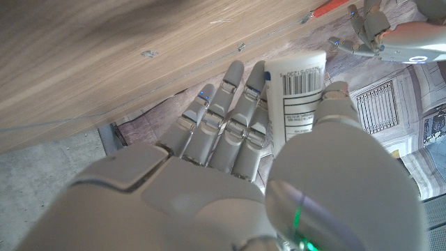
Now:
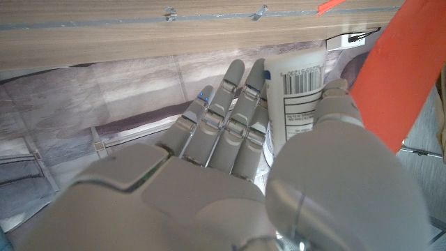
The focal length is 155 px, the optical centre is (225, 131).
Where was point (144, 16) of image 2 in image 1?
[225, 54]
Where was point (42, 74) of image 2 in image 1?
[161, 104]
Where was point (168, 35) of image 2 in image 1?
[236, 56]
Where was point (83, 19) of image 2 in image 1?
[195, 68]
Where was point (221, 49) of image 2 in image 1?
[273, 47]
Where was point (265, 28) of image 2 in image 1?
[313, 20]
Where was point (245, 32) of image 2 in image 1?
[295, 30]
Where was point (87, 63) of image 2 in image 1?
[183, 90]
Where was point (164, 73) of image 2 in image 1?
hidden
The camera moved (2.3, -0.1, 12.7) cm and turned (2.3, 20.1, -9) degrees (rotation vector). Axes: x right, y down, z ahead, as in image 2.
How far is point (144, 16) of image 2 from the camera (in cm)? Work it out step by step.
Match in image 1: (225, 54)
Lens distortion: small, but non-square pixels can throw off triangulation
Depth ≈ 24.8 cm
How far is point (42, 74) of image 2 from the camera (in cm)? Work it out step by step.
Match in image 1: (161, 104)
Lens distortion: small, but non-square pixels can throw off triangulation
Depth ≈ 43.3 cm
